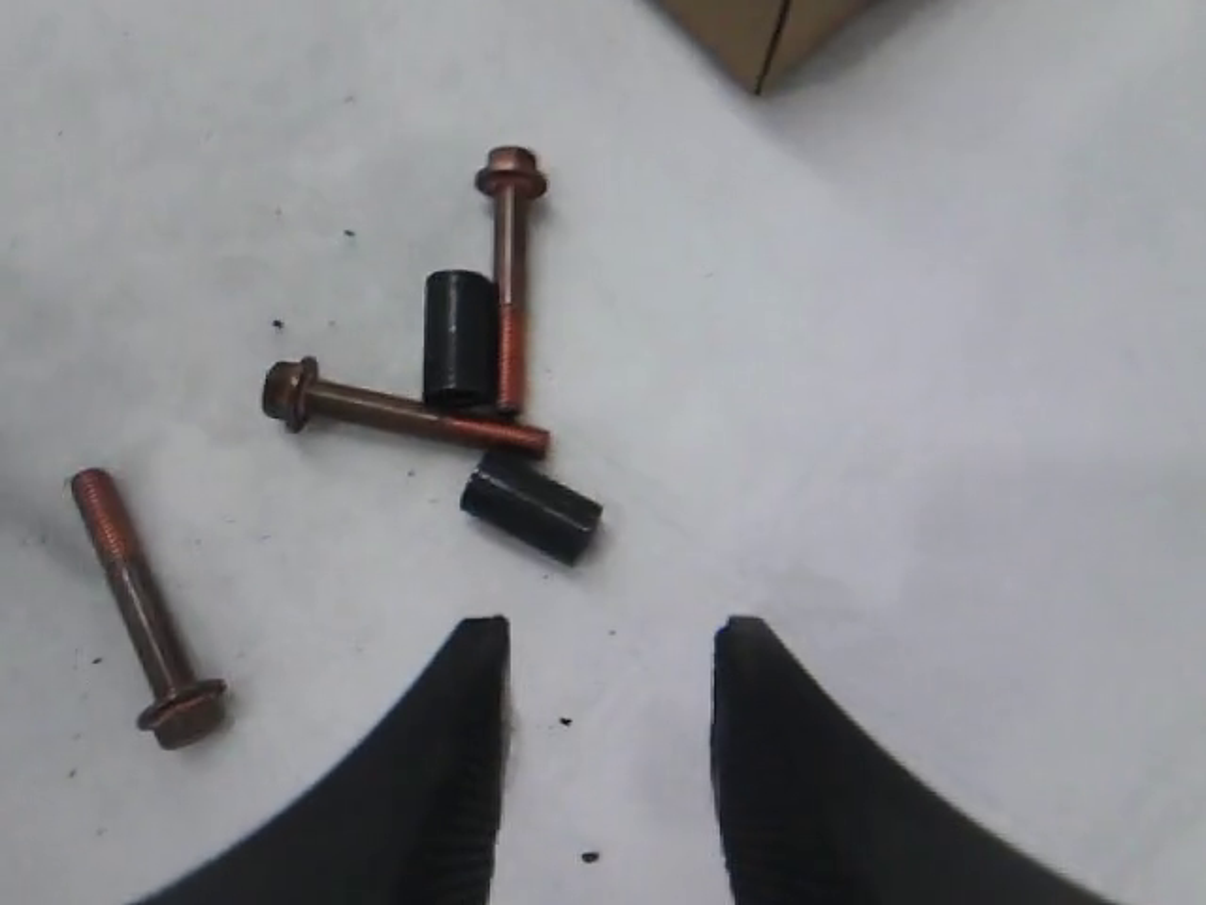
sensor-to-bolts distance (centimeters) ... 26
the sleeves max extent (centimeters) ... 4
the sleeves grasp width (centimeters) ... 2
